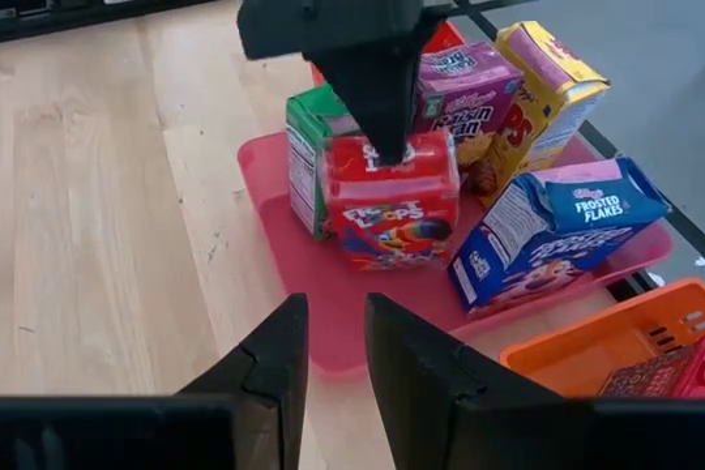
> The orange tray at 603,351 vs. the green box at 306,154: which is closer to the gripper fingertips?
The green box
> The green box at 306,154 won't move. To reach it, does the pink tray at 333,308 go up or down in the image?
Up
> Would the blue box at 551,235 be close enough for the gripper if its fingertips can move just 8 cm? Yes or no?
No
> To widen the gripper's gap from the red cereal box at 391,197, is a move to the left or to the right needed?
Left
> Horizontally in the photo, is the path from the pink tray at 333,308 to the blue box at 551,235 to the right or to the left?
Right
